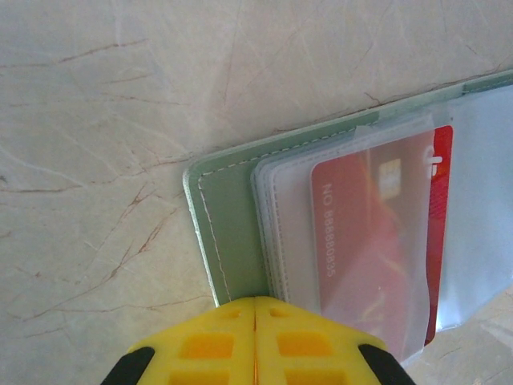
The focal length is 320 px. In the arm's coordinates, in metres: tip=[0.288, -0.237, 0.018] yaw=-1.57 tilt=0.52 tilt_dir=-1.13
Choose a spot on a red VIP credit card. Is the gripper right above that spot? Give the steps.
Red VIP credit card: pixel (373, 196)
Spot straight below the gripper: (249, 307)
Offset right in the picture ~ 0.031 m
Offset up in the picture ~ 0.034 m
Picture right, in the arm's axes = (cos(yaw), sin(yaw)) = (cos(-1.57), sin(-1.57)) = (0.001, -1.000)
Picture up, in the arm's axes = (-sin(yaw), cos(yaw)) = (1.000, 0.001)
Move = offset right * picture right + offset up * picture up = 0.031 * (0.001, -1.000) + 0.034 * (1.000, 0.001) = (0.034, -0.031) m
New position = tip + move = (0.288, -0.237) + (0.034, -0.031) = (0.322, -0.268) m
Distance to move = sqrt(0.034**2 + (-0.031)**2) = 0.046 m
Lined up (within 0.02 m)? 0.046 >= 0.02, so no
